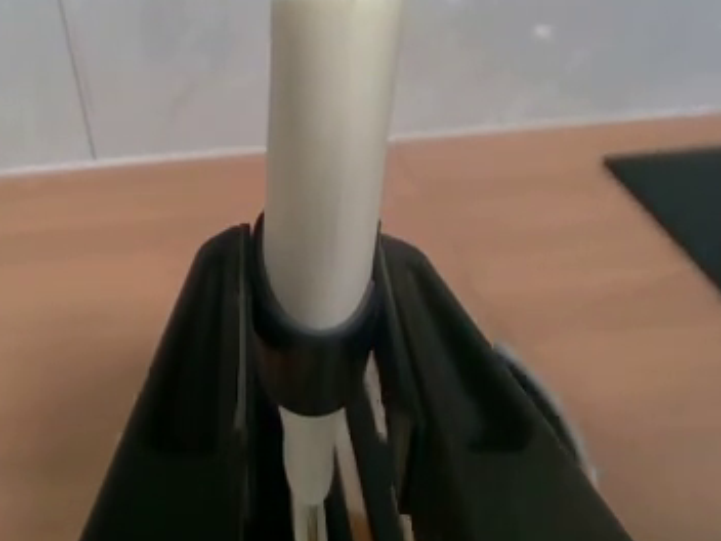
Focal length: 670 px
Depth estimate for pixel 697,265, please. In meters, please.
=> ~0.615 m
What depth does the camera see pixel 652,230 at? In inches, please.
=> ~25.5 in
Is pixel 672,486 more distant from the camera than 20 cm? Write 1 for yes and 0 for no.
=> 1
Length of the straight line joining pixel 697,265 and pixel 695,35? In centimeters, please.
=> ~28.4 cm
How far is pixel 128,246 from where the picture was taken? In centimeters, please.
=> ~54.3 cm
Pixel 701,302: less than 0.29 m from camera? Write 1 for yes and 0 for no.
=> 0
